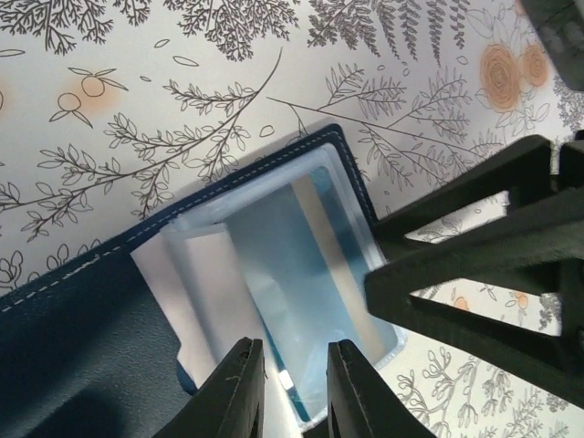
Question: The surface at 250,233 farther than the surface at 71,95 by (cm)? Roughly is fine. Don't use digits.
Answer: Two centimetres

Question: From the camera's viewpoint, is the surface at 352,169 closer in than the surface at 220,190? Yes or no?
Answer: No

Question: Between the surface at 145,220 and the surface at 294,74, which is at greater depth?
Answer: The surface at 294,74

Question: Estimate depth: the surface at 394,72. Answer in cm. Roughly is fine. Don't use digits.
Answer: Nineteen centimetres

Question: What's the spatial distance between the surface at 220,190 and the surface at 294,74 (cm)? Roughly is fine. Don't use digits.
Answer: Six centimetres

